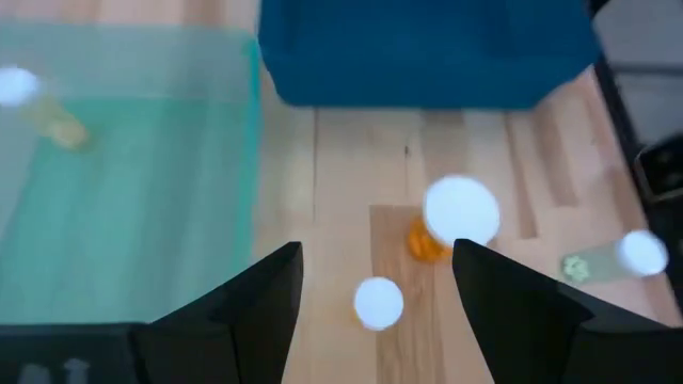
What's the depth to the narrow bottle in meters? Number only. 0.18
